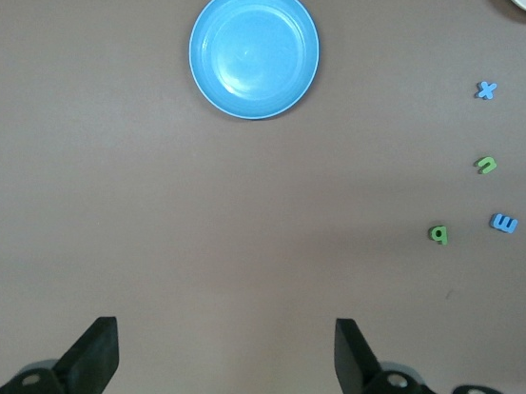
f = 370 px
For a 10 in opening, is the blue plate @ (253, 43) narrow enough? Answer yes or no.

yes

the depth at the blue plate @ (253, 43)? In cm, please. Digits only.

57.7

